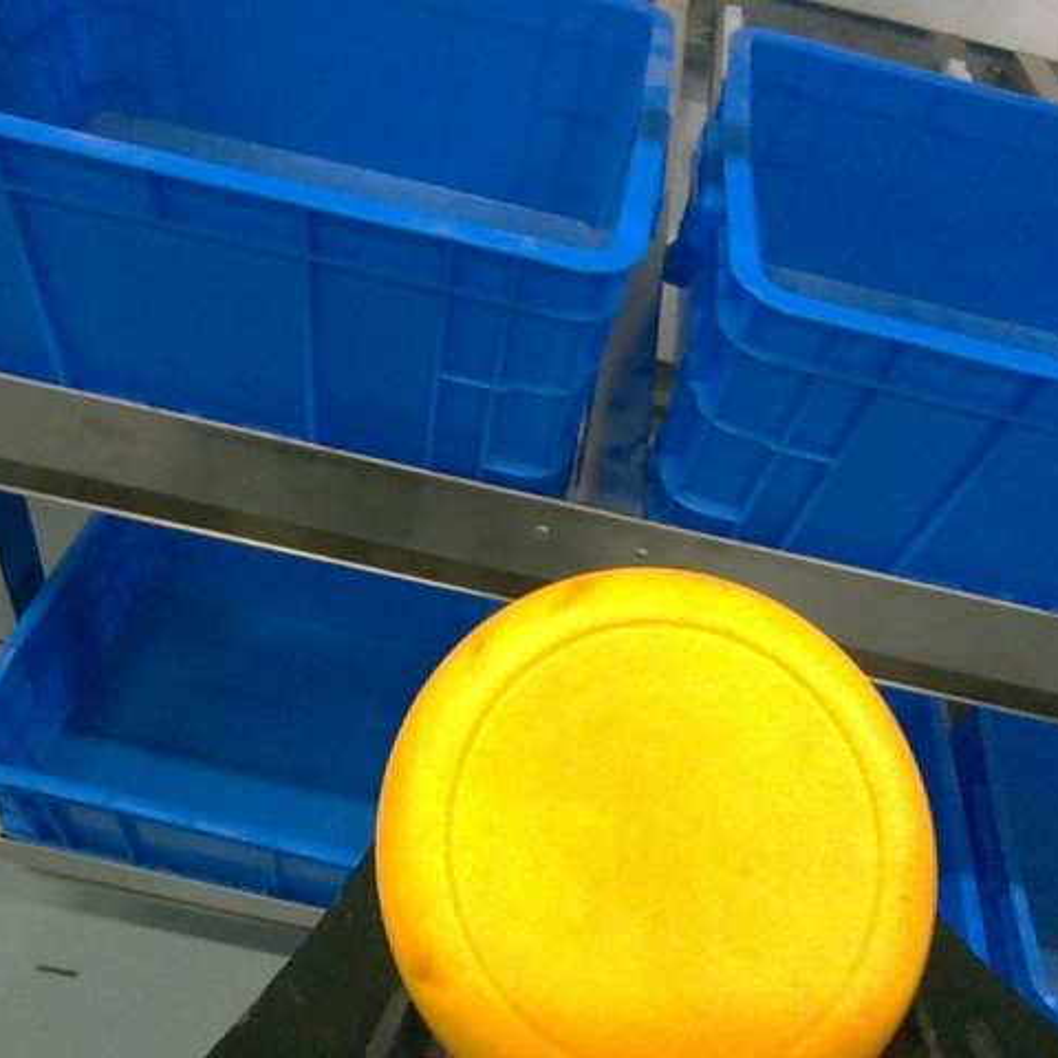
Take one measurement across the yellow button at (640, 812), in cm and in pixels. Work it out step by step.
Real span ~ 4.3 cm
Endpoints: (378, 812), (931, 812)
Span in pixels = 931 - 378 = 553 px
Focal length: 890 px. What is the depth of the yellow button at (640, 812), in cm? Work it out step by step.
Depth = focal length * real span / span in pixels = 890 * 4.3 / 553 = 6.9 cm
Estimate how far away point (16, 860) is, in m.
0.817
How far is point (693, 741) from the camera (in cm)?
6.8
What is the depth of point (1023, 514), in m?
0.429
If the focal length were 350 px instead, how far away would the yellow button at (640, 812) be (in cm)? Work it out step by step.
Depth = focal length * real span / span in pixels = 350 * 4.3 / 553 = 2.7 cm
